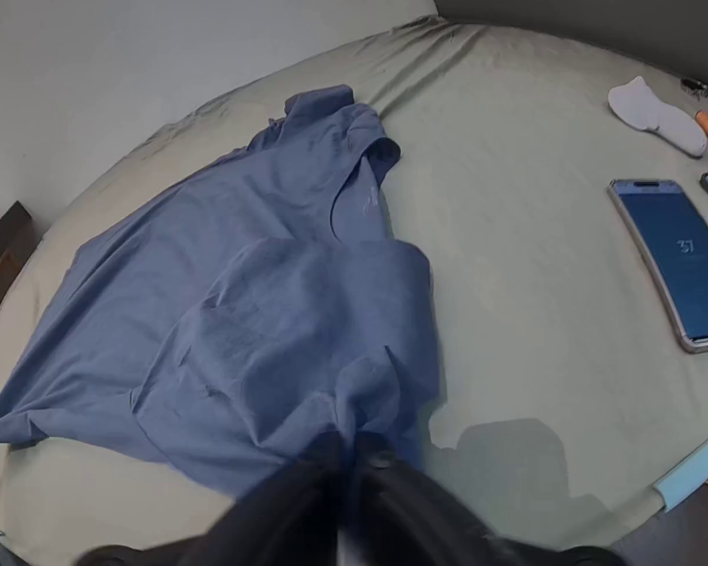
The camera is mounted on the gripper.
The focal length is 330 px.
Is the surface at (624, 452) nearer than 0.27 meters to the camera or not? yes
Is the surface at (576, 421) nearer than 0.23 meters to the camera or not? yes
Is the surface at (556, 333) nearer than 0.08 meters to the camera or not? no
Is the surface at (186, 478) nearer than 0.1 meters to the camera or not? no
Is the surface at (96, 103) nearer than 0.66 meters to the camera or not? no
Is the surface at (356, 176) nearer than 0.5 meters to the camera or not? yes
